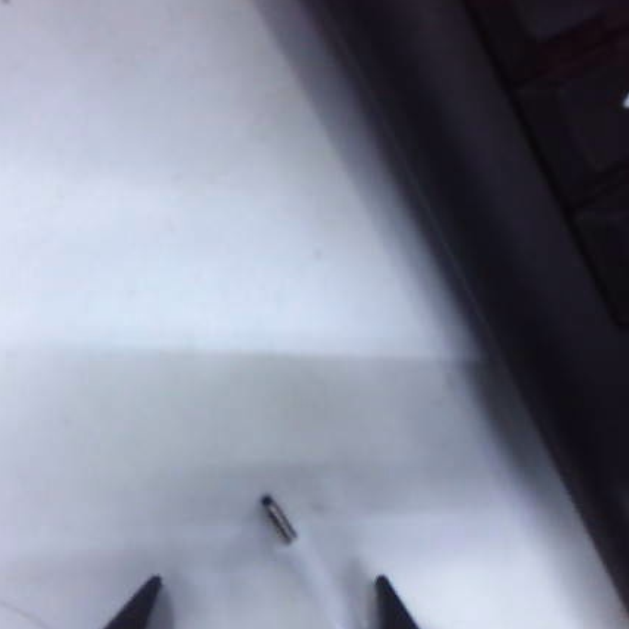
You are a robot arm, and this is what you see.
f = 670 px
Give me the range from the camera to the silver-tipped connector at (277, 519). A rough figure will do. Use a full sentence.
The camera is separated from the silver-tipped connector at (277, 519) by 11 cm.
